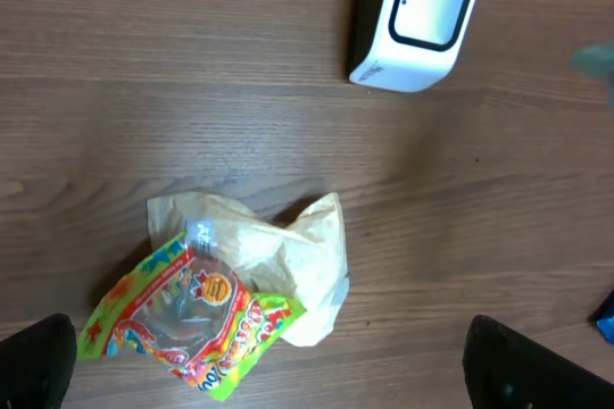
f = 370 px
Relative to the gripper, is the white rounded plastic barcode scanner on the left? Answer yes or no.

no

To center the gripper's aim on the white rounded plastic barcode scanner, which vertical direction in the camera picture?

up

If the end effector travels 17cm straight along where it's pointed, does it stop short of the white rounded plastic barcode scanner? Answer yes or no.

yes

